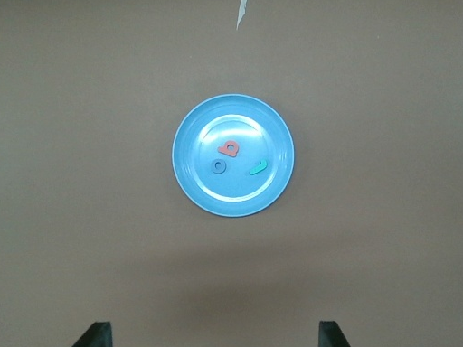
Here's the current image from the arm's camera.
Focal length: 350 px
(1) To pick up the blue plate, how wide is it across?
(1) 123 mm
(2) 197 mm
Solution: (2) 197 mm
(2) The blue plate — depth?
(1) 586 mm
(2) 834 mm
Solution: (1) 586 mm
